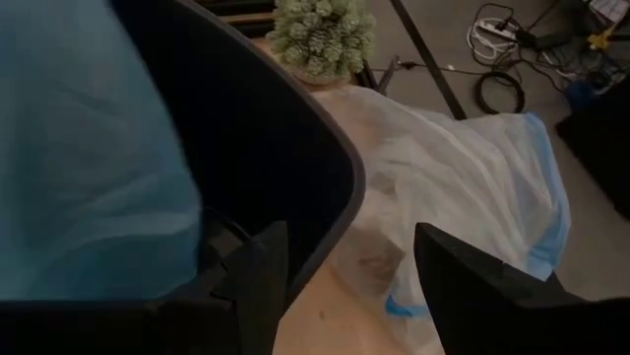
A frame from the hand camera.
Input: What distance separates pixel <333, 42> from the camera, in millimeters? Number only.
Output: 381
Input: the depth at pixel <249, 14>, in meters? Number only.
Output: 0.510
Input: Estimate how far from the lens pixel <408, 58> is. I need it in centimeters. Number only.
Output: 170.2
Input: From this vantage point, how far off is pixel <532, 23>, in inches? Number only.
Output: 79.0
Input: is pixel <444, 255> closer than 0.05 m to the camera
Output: no
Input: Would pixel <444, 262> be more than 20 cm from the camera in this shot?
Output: no
